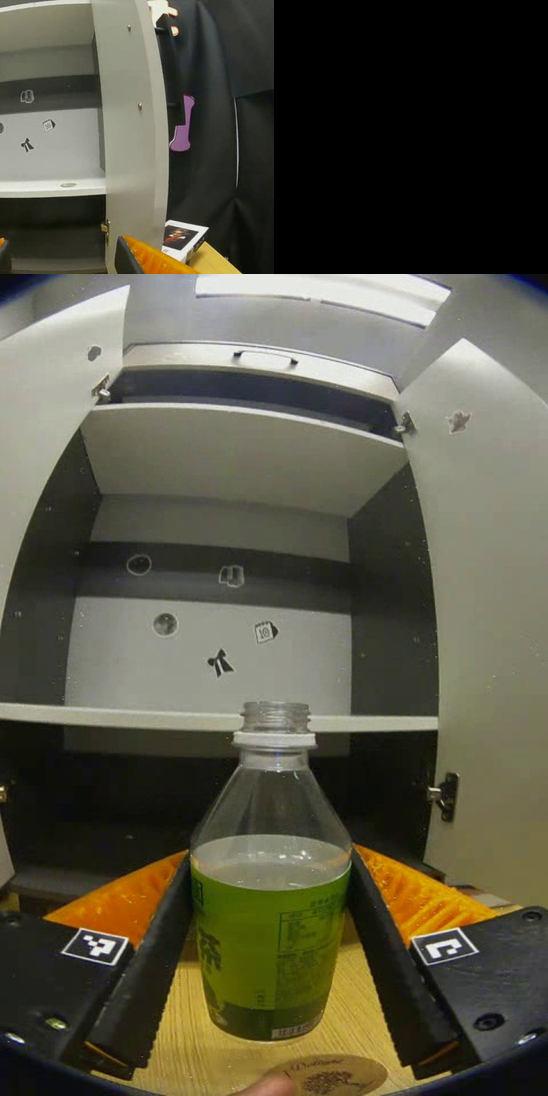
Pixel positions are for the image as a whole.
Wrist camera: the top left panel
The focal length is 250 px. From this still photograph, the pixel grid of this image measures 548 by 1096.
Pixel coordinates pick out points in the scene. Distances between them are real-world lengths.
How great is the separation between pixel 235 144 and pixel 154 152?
119.0 centimetres

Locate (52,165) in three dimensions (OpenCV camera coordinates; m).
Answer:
(-0.279, 0.110, 0.773)

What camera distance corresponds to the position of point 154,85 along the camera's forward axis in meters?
0.228

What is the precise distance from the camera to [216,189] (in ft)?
4.090

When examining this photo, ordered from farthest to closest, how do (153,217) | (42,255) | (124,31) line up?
1. (42,255)
2. (124,31)
3. (153,217)

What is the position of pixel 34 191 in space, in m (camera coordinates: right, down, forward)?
(-0.209, 0.129, 0.461)

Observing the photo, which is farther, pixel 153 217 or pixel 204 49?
pixel 204 49

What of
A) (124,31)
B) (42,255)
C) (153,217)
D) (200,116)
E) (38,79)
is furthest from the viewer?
(200,116)

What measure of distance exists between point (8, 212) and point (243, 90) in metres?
1.303

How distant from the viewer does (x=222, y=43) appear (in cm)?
130.5

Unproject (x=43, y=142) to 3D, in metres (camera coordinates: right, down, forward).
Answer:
(-0.309, 0.021, 0.767)

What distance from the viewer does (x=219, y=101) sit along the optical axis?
4.122ft

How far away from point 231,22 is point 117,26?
1232 mm

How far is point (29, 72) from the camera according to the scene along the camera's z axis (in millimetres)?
755

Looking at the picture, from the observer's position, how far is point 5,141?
74.7 centimetres

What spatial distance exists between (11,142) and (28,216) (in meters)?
0.317

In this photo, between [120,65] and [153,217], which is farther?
[120,65]

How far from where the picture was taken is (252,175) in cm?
119.8

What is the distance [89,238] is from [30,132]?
17.46 inches

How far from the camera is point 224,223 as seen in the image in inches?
50.32

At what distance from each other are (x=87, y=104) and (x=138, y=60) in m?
0.562

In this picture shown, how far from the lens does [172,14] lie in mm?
1206
